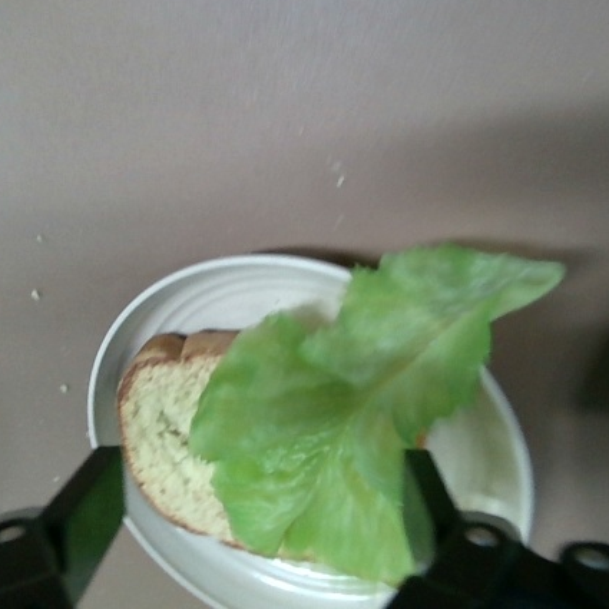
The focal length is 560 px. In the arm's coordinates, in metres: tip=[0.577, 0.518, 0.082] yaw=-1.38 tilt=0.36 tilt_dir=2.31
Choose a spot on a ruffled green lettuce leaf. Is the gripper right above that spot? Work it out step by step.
Ruffled green lettuce leaf: pixel (343, 410)
Going straight down, the gripper lands at: (292, 428)
Error right in the image ≈ 0.016 m
Error up in the image ≈ 0.006 m
Image right, in the arm's axes = (cos(yaw), sin(yaw)) = (cos(-1.38), sin(-1.38)) = (0.190, -0.982)
Image up, in the arm's axes = (-sin(yaw), cos(yaw)) = (0.982, 0.190)
Move = error right × image right + error up × image up = 0.016 × (0.190, -0.982) + 0.006 × (0.982, 0.190) = (0.009, -0.015) m
New position = tip + move = (0.577, 0.518) + (0.009, -0.015) = (0.586, 0.503) m
Length of the move = √(0.009² + (-0.015)²) = 0.017 m
Lined up (within 0.02 m)? 0.017 < 0.02, so yes
